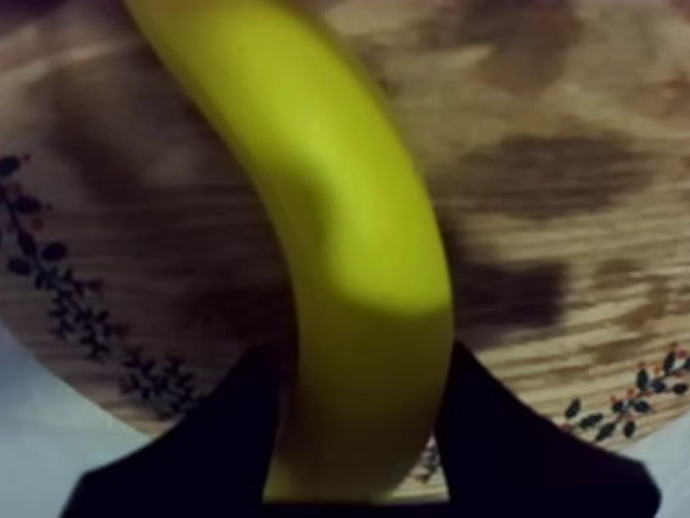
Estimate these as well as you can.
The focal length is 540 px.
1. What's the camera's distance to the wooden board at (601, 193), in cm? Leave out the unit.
13.7
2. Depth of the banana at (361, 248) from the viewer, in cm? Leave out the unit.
9.7
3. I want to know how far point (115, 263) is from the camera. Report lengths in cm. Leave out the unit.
13.2
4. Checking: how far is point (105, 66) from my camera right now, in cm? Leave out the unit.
11.3
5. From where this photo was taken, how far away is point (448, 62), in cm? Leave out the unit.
11.7
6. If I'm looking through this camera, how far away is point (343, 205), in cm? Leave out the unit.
9.5
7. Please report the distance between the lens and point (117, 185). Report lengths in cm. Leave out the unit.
12.4
